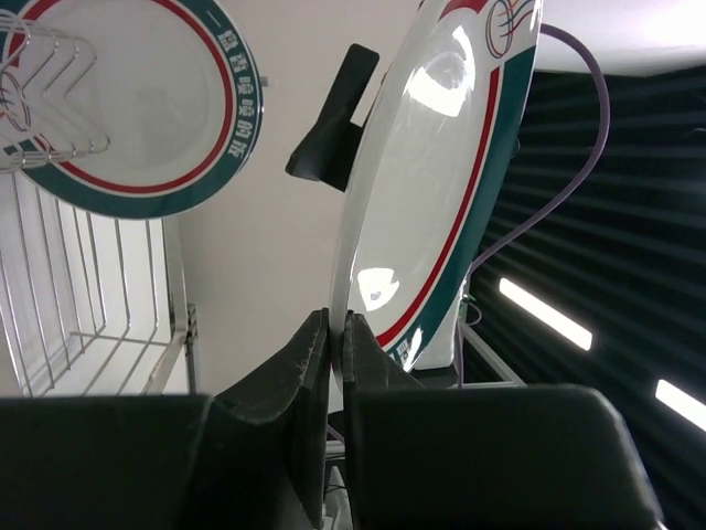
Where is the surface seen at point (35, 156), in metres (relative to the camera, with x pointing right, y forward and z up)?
(-0.255, 0.339, 0.087)

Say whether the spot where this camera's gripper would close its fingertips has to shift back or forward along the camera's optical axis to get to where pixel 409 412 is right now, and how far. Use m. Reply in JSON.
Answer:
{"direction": "back", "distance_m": 0.117}

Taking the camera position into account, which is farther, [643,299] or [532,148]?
[532,148]

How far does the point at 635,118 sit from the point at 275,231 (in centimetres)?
326.1

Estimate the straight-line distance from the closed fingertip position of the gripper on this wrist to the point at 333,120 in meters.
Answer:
0.185

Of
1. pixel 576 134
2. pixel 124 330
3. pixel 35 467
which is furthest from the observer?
pixel 576 134

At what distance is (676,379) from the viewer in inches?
107.48

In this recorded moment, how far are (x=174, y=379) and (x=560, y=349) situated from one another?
11.669ft

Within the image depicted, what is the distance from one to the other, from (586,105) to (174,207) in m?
3.832

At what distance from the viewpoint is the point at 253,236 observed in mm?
1018

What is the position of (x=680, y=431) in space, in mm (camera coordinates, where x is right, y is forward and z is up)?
(2029, 2688, -1039)

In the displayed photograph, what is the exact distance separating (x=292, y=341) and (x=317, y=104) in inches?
37.47

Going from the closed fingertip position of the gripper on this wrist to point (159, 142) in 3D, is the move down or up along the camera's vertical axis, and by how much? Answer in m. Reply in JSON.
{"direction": "up", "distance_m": 0.128}

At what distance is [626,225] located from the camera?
125.01 inches

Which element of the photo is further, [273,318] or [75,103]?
[273,318]

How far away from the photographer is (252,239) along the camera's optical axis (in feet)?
3.342

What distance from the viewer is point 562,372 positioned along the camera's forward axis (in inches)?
143.05

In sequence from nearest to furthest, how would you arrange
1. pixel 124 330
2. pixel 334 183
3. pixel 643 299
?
pixel 334 183 < pixel 124 330 < pixel 643 299

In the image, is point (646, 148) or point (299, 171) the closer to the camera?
point (299, 171)

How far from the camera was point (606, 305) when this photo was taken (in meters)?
3.282

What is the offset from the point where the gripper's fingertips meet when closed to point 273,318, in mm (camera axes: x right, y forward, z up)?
(-198, 904, -110)

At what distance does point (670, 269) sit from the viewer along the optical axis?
9.310 feet

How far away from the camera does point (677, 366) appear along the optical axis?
2.738 metres

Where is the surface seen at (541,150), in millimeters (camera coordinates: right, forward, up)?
(1657, 3871, 1033)

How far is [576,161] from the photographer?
3.461m

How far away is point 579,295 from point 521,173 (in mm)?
1278

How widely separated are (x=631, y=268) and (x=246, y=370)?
3.052 m
